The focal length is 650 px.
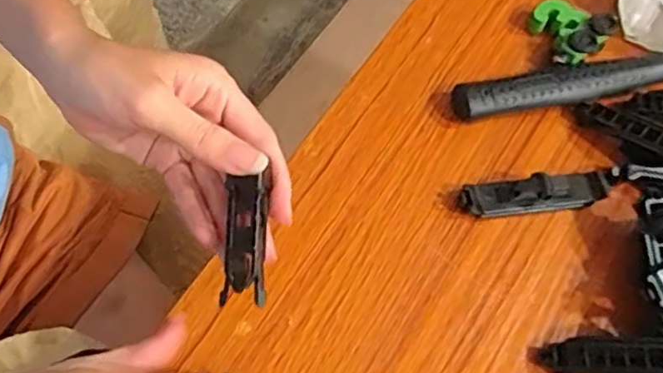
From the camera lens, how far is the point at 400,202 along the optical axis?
35.9 centimetres

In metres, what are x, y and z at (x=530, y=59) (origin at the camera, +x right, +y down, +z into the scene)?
(0.117, -0.077, 0.416)

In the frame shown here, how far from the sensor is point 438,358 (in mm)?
325

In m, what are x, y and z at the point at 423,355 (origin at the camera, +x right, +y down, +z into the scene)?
(0.042, 0.081, 0.324)

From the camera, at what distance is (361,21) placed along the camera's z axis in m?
1.224

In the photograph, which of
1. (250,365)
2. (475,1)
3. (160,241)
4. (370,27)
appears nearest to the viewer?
(250,365)

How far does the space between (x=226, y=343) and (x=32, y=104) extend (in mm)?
475

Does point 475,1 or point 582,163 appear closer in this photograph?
point 582,163

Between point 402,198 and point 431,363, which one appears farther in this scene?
point 402,198

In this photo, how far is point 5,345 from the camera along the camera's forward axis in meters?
0.342

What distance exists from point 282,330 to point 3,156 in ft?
0.909

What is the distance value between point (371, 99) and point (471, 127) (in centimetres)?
5.8

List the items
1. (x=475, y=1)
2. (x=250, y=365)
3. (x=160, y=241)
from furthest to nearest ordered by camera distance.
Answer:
(x=160, y=241), (x=475, y=1), (x=250, y=365)

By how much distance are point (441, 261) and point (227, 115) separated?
0.448 feet

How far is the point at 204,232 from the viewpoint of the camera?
0.287m

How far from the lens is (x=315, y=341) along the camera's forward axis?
0.318 meters

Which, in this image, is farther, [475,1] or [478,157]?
[475,1]

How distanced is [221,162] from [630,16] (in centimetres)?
27.4

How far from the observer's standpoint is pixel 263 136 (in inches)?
11.56

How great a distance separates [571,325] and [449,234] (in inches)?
2.81

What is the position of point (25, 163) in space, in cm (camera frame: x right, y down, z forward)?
(-25.5, -1.9, 50.7)

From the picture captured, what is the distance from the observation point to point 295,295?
0.327 metres

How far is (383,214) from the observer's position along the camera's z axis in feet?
1.162
